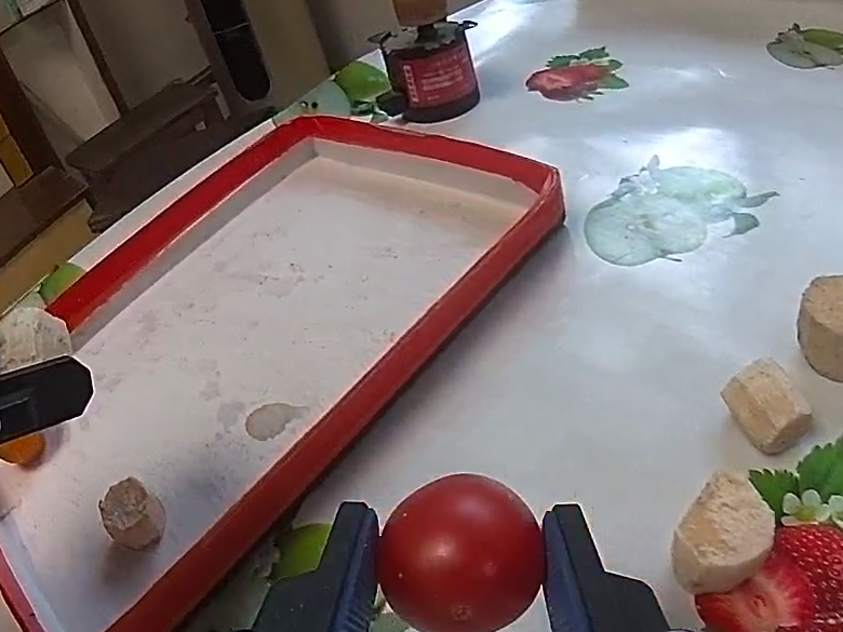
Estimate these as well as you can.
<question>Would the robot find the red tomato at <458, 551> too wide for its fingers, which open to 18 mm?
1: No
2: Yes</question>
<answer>2</answer>
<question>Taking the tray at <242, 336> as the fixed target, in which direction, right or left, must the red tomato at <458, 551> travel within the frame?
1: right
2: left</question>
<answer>2</answer>
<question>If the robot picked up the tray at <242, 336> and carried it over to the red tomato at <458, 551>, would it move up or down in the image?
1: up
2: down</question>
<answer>2</answer>
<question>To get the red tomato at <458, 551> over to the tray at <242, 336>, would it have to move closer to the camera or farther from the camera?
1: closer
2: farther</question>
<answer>2</answer>
